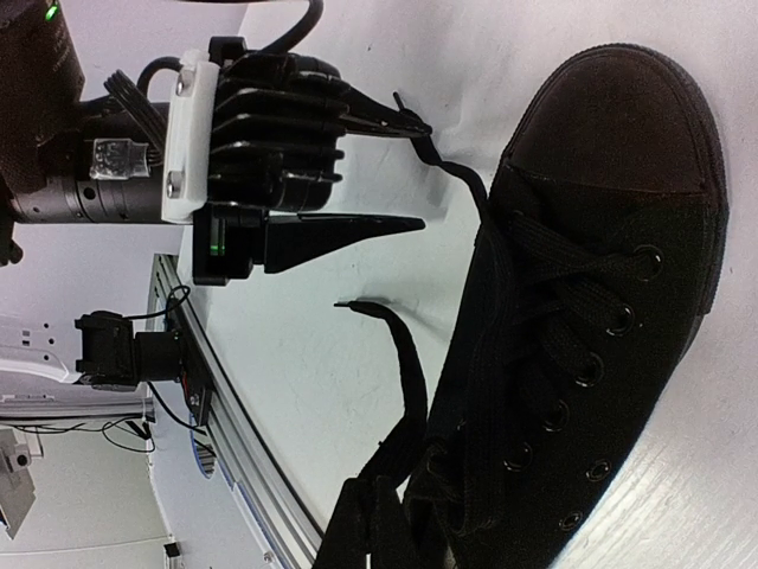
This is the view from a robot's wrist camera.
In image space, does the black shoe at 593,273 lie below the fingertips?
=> no
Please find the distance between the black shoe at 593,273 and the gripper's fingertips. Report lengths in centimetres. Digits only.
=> 8.0
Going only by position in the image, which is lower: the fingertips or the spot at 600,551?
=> the spot at 600,551
